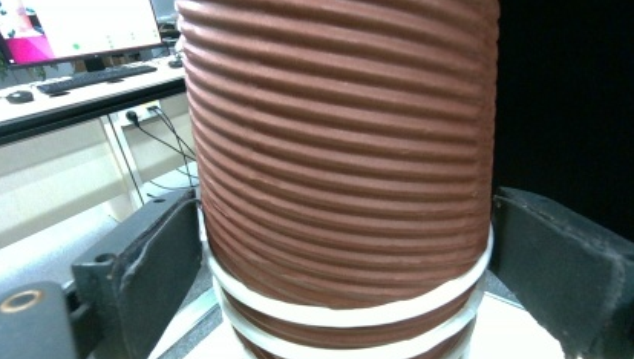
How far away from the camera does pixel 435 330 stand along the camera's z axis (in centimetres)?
6.8

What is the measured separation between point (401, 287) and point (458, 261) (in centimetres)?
1.3

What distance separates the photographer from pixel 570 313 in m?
0.067

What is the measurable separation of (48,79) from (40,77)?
0.072 m

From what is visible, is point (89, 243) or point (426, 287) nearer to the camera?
point (426, 287)

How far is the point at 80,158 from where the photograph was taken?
3.973ft

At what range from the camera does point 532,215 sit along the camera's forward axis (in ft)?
0.247

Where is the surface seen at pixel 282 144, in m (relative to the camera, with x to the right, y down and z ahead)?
(-0.006, -0.006, 0.053)

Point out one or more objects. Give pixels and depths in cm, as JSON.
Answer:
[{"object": "monitor", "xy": [75, 25], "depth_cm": 134.7}]

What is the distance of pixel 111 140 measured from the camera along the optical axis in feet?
4.137

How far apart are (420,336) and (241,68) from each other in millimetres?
63

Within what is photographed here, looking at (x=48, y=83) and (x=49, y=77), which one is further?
(x=49, y=77)

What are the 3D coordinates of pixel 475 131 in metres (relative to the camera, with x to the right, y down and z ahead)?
(0.028, -0.009, 0.058)

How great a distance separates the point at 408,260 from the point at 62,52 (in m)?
1.747

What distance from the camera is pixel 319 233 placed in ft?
0.187

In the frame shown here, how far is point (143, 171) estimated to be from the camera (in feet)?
4.575

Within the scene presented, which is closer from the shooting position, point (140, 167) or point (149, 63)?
point (140, 167)

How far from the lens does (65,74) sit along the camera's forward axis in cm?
146.4
